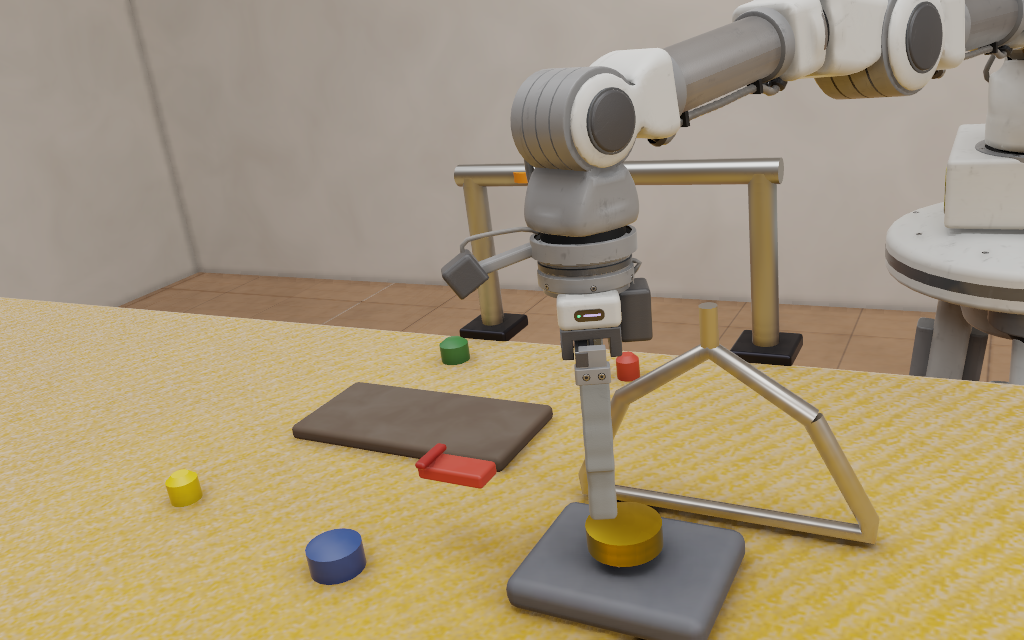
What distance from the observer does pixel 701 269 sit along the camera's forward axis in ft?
10.898

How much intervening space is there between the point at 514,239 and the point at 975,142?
2661mm

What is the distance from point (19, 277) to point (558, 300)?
12.713 feet

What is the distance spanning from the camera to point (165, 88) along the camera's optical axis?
427.3 cm

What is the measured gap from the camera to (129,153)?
13.878 ft

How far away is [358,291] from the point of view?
398.9 cm

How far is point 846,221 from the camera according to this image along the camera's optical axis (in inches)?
118.58

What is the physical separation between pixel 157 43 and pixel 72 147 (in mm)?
645

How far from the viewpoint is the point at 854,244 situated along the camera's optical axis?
3.027 metres

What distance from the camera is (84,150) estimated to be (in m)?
4.023

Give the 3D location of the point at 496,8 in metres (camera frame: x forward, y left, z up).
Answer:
(3.325, 0.058, 1.163)

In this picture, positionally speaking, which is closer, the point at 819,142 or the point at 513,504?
the point at 513,504

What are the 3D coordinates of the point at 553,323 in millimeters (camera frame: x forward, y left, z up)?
(3320, -155, -13)

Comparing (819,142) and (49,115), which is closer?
(819,142)

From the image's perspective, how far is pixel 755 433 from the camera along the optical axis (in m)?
0.851

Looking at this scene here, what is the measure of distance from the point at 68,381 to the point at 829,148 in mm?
2490

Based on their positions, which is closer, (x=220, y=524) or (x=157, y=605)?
(x=157, y=605)

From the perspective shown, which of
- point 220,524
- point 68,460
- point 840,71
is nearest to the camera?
point 840,71

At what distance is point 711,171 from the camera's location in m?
0.963

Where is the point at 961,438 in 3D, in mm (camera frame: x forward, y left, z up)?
(798, -403, -106)

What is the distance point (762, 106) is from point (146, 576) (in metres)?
2.698

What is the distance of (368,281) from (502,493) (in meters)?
3.390

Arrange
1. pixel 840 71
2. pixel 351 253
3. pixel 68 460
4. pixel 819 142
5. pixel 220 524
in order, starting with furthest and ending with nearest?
1. pixel 351 253
2. pixel 819 142
3. pixel 68 460
4. pixel 220 524
5. pixel 840 71
